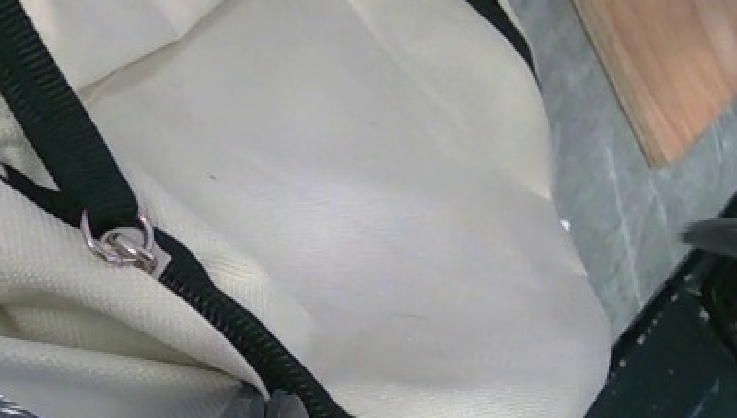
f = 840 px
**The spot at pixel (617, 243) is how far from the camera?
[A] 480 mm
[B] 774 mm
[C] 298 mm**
[A] 480 mm

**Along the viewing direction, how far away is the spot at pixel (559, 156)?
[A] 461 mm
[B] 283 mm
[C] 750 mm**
[A] 461 mm

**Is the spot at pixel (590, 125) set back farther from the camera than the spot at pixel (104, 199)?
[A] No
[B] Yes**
[B] Yes

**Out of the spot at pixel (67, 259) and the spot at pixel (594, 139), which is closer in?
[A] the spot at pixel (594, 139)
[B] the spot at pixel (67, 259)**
[B] the spot at pixel (67, 259)

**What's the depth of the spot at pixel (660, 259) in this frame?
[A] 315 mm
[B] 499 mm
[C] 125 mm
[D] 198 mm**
[B] 499 mm

